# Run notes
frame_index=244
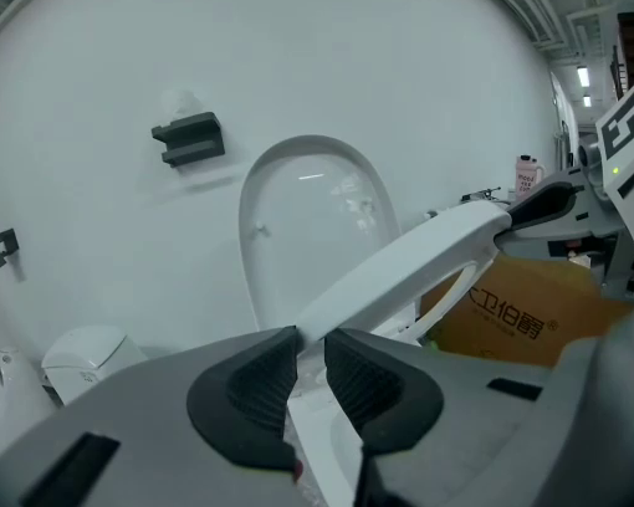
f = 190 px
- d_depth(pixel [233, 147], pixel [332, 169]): 6.4 cm
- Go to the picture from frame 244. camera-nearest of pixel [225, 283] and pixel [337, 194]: pixel [337, 194]
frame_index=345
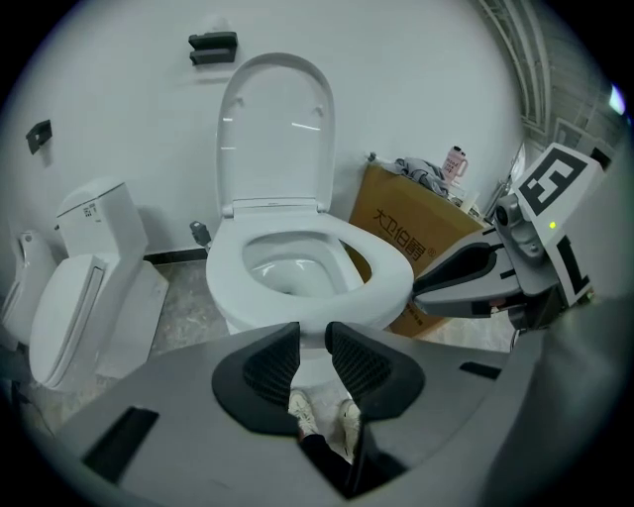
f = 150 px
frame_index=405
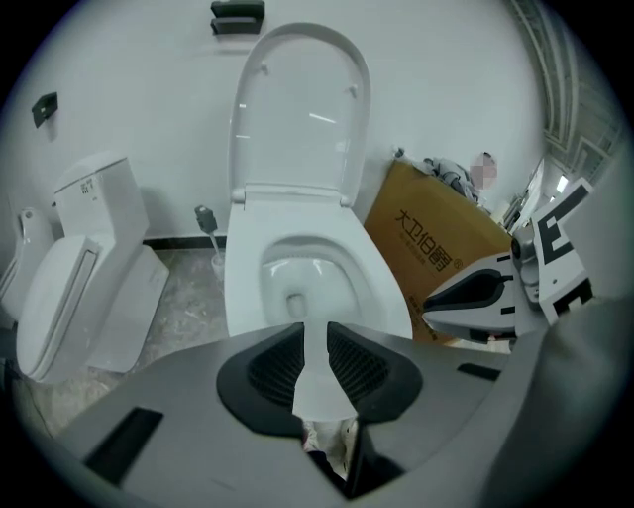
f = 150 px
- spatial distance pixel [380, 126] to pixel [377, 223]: 50.4 cm
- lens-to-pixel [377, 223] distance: 81.8 cm
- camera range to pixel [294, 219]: 39.0 cm
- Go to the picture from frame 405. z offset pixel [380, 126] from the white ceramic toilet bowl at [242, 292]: 31.6 cm
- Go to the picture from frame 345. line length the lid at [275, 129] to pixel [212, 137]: 33.2 cm
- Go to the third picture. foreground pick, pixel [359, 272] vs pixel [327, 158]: pixel [359, 272]
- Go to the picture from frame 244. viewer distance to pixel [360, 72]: 46.9 cm
